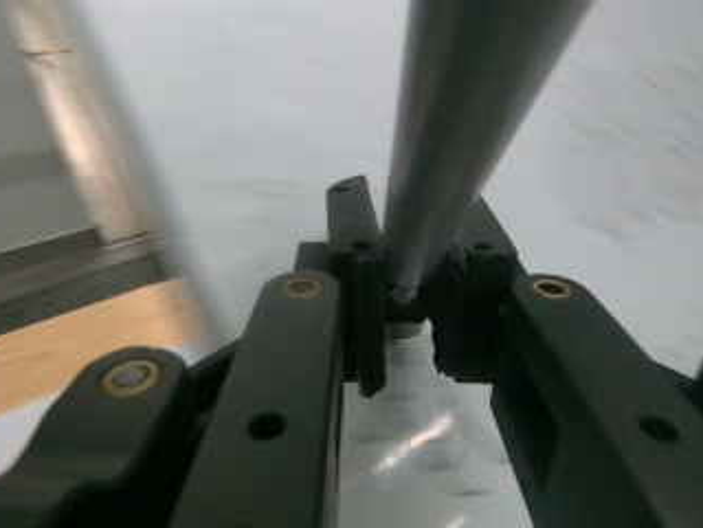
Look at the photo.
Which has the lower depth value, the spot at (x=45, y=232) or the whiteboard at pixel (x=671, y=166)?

the whiteboard at pixel (x=671, y=166)

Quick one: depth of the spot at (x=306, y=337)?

6.8 cm

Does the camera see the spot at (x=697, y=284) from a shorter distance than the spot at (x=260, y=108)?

no

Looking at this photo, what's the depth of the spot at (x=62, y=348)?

32.3 cm

